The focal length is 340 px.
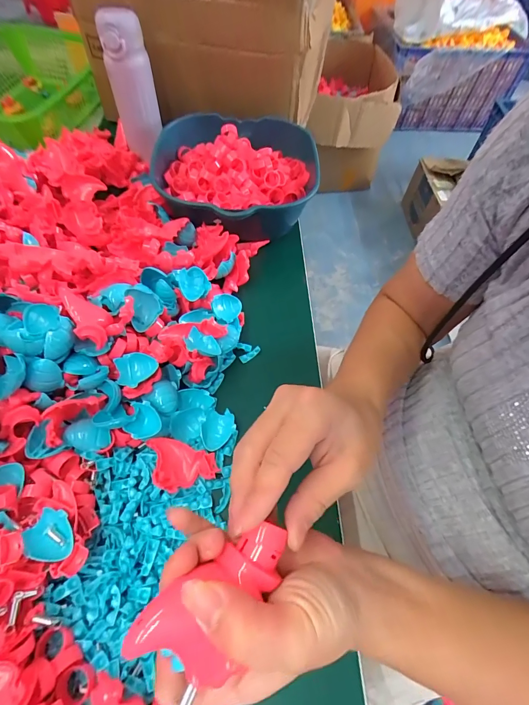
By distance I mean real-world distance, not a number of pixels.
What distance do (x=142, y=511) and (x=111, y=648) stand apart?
0.348ft

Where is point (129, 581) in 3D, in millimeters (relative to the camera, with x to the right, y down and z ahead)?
(-123, 210, 315)

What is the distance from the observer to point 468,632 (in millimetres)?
215

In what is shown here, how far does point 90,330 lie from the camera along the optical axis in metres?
0.35

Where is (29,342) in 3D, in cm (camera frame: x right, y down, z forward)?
(-22.7, -1.0, 33.2)

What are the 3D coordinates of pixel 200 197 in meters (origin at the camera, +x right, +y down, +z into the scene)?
(-0.098, -0.238, 0.527)

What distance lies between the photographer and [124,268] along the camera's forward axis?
0.43m

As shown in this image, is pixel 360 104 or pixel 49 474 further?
pixel 360 104

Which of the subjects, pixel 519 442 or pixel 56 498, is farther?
pixel 56 498

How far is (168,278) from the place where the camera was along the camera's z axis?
0.45 m

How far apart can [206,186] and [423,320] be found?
1.246 ft

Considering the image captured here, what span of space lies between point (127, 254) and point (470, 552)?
51.7 cm

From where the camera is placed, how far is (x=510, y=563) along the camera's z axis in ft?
0.95

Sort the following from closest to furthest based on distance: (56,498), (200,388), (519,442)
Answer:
(519,442)
(56,498)
(200,388)

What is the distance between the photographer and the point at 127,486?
1.178 ft

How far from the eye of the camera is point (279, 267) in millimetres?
564

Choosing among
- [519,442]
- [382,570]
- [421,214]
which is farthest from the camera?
[421,214]

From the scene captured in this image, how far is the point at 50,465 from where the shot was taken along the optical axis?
0.34 m

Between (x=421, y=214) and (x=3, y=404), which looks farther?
(x=421, y=214)

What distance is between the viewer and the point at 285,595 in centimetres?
16.9

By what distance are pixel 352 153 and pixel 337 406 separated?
5.330 ft

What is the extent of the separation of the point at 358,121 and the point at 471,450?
160.2 cm

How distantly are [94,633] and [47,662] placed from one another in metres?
0.04
